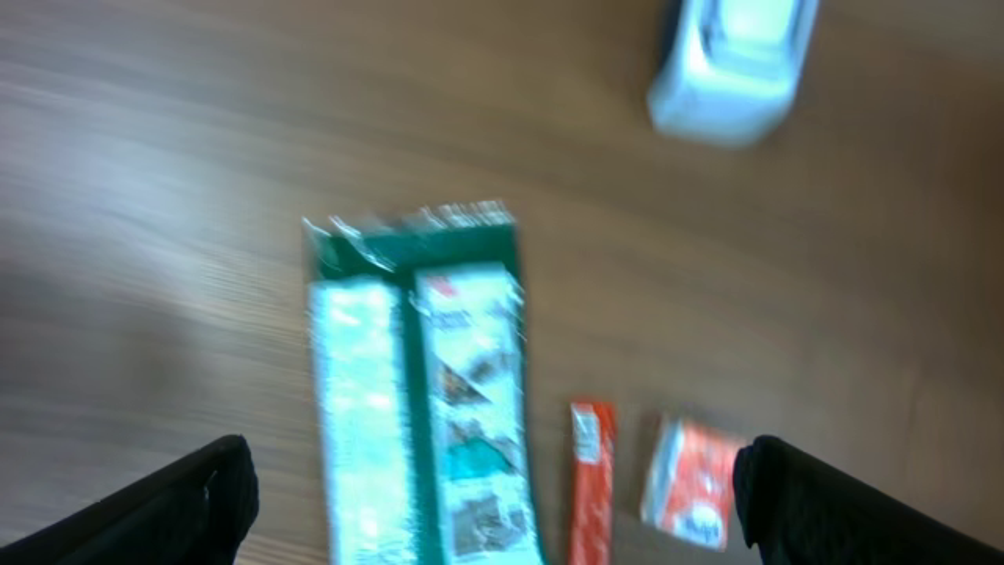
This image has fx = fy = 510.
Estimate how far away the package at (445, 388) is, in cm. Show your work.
True size ≈ 13.6 cm
Edges: (318, 399), (523, 382)
Apparent size = √((523 − 318)² + (399 − 382)²) = 206 px
Distance from the camera = focal length × true size ÷ apparent size = 510 × 13.6 ÷ 206 = 33.7 cm
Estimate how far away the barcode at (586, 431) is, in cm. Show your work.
True size ≈ 3.8 cm
Edges: (585, 409), (589, 464)
Apparent size = √((589 − 585)² + (464 − 409)²) = 55 px
Distance from the camera = focal length × true size ÷ apparent size = 510 × 3.8 ÷ 55 = 35.2 cm
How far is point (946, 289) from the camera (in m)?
0.429
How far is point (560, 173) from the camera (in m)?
0.382
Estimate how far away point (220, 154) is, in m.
0.342
